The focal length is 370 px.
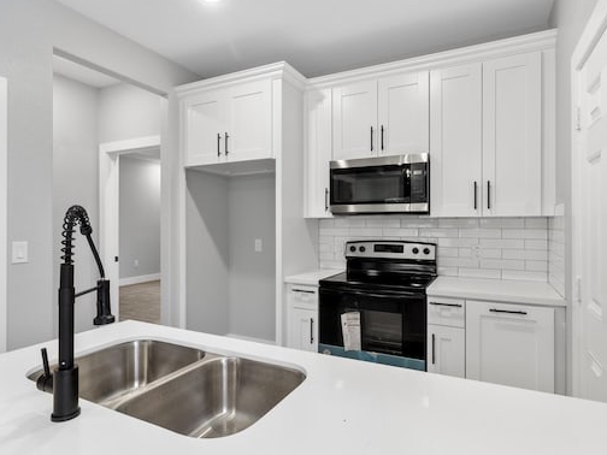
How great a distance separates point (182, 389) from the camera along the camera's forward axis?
1148mm

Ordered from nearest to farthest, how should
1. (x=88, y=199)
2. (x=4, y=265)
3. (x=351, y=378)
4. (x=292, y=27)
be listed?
1. (x=351, y=378)
2. (x=4, y=265)
3. (x=292, y=27)
4. (x=88, y=199)

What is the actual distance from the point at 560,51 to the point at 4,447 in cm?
283

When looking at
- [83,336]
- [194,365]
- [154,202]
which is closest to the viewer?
[194,365]

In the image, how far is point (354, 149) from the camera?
2.79 metres

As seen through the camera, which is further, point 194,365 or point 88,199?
point 88,199

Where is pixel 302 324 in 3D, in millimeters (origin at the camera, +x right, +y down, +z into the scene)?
(-2, 714, 2705)

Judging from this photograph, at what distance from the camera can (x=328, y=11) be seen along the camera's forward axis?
2411mm

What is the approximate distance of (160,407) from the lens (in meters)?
1.09

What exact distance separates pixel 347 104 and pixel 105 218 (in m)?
2.82

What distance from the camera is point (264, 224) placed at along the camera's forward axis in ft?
11.8

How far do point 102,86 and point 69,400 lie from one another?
4025 mm

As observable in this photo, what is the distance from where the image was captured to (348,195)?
277 cm

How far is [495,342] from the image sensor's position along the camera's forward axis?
82.1 inches

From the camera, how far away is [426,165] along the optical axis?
8.20 ft

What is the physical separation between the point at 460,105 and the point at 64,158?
12.0 feet

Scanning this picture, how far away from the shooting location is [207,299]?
11.4ft

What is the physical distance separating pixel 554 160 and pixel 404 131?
958 millimetres

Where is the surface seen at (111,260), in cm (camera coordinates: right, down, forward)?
(-204, 35, 395)

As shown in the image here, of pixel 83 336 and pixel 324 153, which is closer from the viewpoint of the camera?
pixel 83 336

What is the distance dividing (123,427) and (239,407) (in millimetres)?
463

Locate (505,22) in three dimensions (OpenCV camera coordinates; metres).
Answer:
(1.40, -1.43, 2.48)

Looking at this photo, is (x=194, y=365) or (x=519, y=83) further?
(x=519, y=83)
